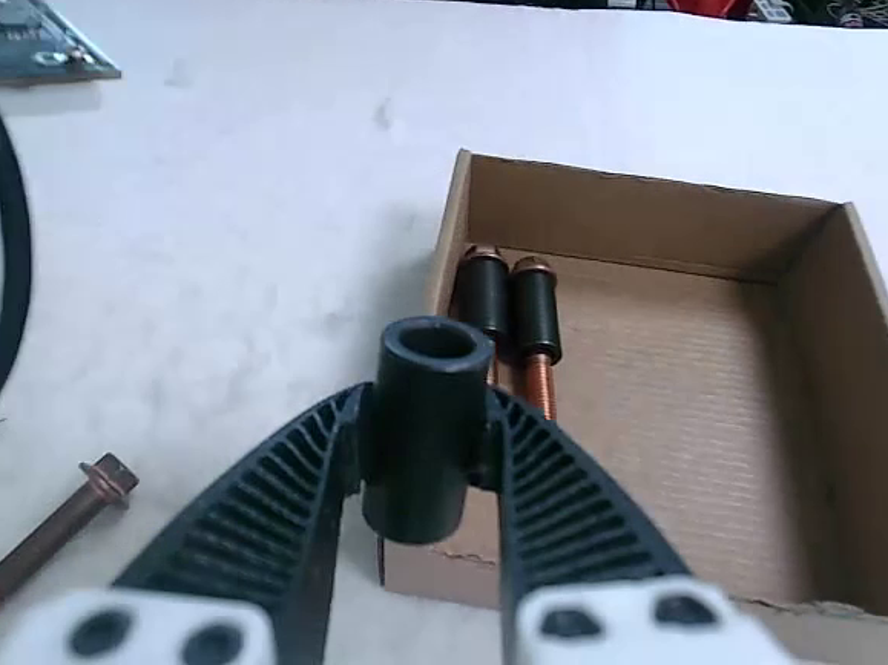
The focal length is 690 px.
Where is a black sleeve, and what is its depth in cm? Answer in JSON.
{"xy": [431, 374], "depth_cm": 11.4}
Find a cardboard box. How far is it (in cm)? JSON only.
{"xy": [634, 212], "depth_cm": 27.7}
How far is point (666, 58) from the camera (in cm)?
41.9
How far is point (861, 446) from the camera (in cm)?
22.8
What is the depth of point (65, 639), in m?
0.069
